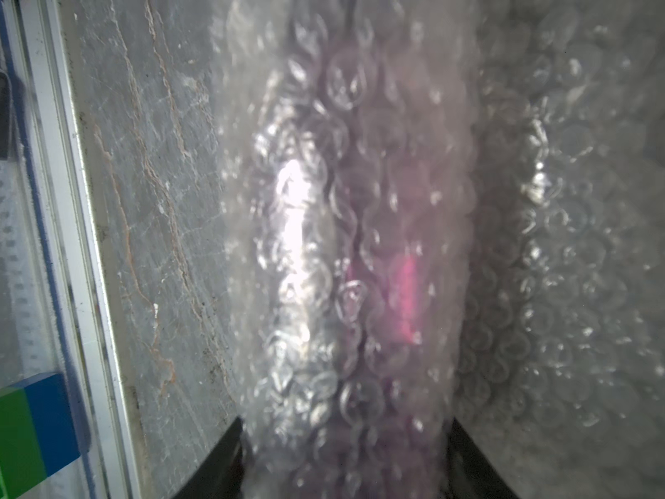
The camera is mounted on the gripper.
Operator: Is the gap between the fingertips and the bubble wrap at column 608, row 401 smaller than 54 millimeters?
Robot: no
